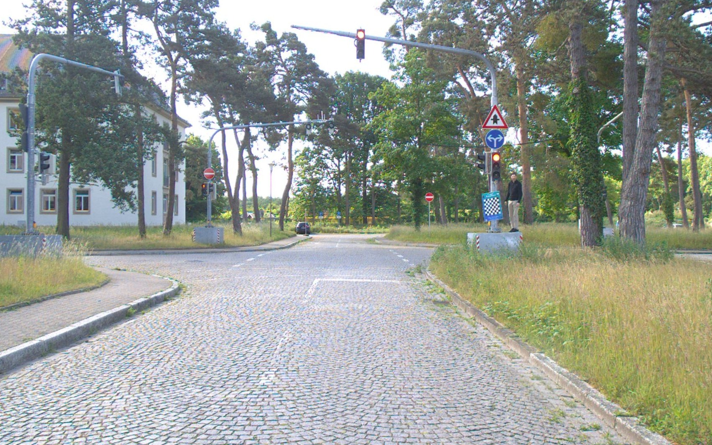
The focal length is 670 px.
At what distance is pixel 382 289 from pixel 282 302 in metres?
3.48

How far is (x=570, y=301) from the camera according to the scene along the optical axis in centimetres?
878

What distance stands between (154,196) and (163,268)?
146 ft

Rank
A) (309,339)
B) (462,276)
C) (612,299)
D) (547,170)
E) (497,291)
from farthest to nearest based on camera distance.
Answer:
(547,170), (462,276), (497,291), (309,339), (612,299)

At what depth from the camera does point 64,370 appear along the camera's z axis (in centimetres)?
754

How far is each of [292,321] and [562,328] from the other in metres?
4.06

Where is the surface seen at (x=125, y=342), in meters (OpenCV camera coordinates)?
(-3.06, 1.52, 8.96)

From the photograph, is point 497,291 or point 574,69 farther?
point 574,69

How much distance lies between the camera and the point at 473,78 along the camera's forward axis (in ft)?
169

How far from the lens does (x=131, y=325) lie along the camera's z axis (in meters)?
10.7

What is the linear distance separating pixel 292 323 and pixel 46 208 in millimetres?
61963

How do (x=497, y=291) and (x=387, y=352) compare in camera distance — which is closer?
(x=387, y=352)

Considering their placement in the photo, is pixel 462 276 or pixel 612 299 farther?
pixel 462 276

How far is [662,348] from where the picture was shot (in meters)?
6.11

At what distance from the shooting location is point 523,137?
44354 mm

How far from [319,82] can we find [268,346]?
54.7m

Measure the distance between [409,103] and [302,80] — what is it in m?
15.7

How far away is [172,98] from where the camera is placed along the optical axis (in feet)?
144

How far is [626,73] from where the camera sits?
2140cm

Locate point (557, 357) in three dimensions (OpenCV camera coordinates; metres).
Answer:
(2.28, 1.45, 7.57)

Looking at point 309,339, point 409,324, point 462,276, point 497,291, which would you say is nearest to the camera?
point 309,339

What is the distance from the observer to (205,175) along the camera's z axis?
38054mm

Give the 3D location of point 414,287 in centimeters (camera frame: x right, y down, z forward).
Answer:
(141, 149, 1629)
